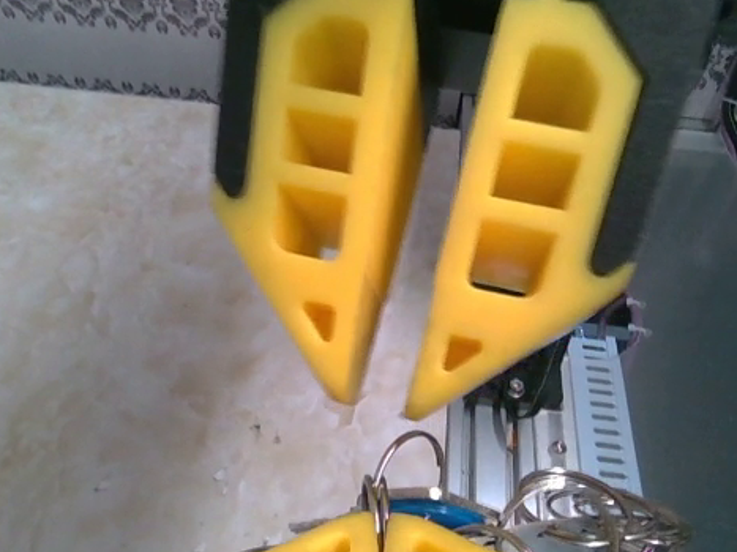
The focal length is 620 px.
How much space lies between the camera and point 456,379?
93 millimetres

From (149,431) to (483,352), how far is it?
0.37 metres

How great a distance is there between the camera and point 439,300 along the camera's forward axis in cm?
9.0

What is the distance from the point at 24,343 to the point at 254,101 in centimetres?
44.4

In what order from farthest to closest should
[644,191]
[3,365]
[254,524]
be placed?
[3,365], [254,524], [644,191]

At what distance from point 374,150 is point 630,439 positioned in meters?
0.40

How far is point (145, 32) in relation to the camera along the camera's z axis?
0.72 metres

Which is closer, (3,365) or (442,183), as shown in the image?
(3,365)

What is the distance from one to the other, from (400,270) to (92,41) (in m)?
0.49

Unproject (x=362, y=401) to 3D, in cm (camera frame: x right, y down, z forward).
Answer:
(-0.4, 8.9, 43.6)

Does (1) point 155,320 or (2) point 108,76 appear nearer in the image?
(1) point 155,320

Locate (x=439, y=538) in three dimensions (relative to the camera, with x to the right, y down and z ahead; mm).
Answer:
(9, 35, 80)

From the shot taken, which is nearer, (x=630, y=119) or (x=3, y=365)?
(x=630, y=119)

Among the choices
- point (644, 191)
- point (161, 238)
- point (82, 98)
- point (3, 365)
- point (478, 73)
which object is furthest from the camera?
point (82, 98)

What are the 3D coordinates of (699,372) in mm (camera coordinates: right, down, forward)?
(252, 74, 462)

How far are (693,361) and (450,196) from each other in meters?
0.26

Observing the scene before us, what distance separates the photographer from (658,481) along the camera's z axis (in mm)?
399

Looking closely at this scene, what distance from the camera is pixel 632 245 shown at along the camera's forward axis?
0.279 ft

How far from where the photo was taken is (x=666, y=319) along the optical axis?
0.50 meters

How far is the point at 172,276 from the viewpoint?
512 millimetres

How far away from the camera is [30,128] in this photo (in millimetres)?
649

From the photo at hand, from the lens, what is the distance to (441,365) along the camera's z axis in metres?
0.09

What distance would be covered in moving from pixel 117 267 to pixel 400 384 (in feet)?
0.84
